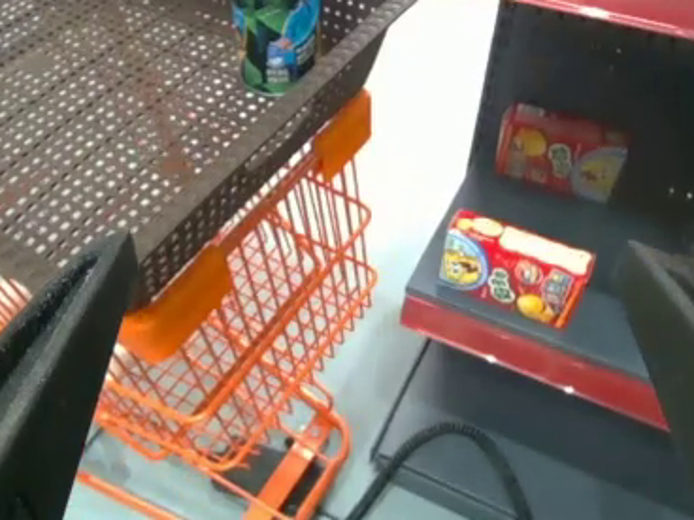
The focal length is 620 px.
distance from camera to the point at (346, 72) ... 43.8 centimetres
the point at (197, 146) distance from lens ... 47.8 centimetres
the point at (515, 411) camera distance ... 106.9 centimetres
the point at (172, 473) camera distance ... 107.5 centimetres
